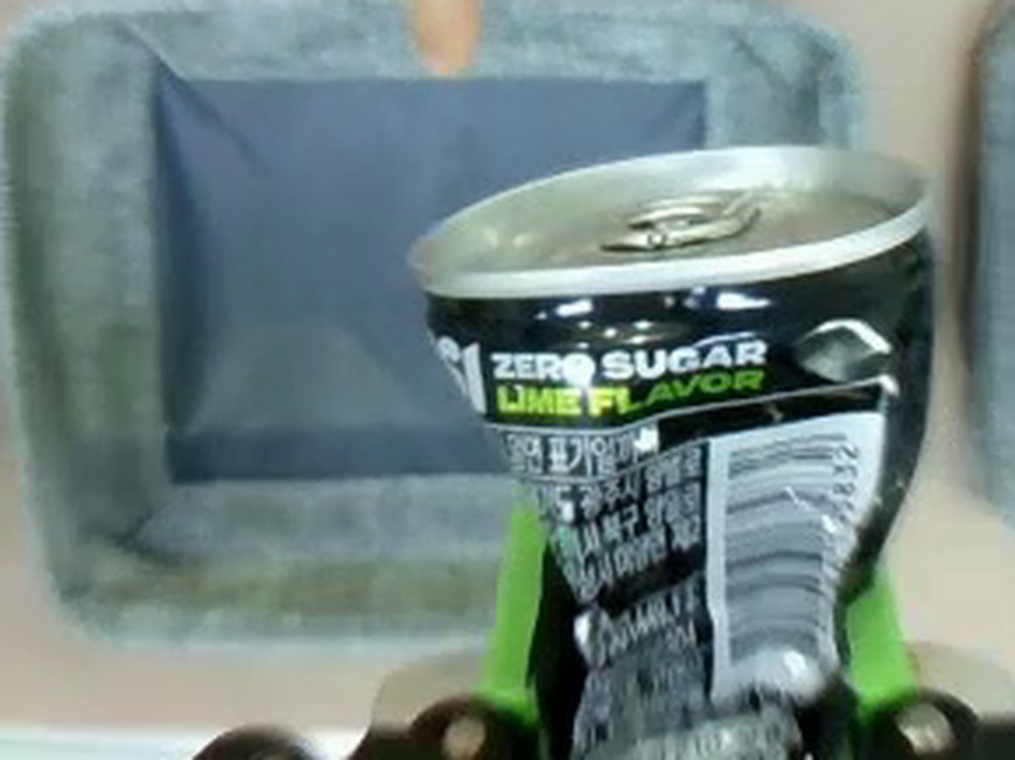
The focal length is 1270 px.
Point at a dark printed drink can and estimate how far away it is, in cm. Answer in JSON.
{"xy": [684, 337], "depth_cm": 10.1}
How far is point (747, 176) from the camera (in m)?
0.122
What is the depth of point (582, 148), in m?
0.472
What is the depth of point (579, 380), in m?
0.102
